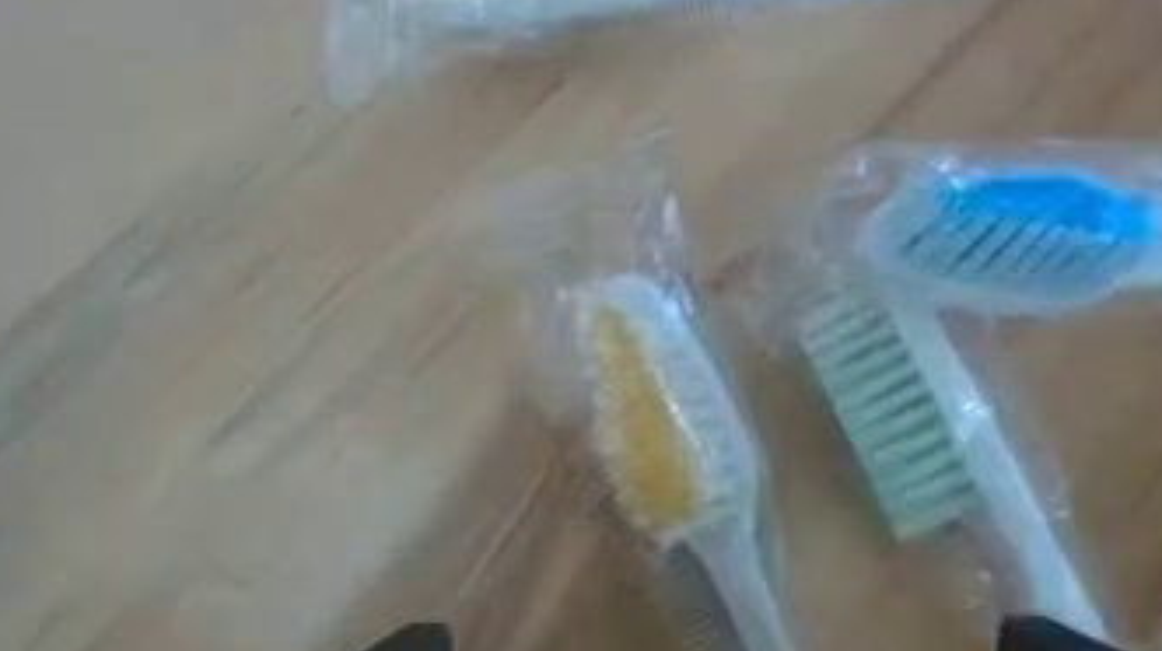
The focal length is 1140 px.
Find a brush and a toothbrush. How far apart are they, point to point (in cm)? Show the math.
Brush: at (918, 421), depth ≈ 13.1 cm
Toothbrush: at (677, 453), depth ≈ 12.7 cm
Gap in the image plane ≈ 2.8 cm
Depth gap = 13.1 - 12.7 = 0.4 cm
Distance = sqrt(gap in the image plane^2 + depth gap^2) = sqrt(2.8^2 + 0.4^2) = 2.8 cm
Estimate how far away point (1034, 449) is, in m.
0.14
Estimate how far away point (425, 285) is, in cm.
13.1
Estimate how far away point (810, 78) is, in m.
0.14
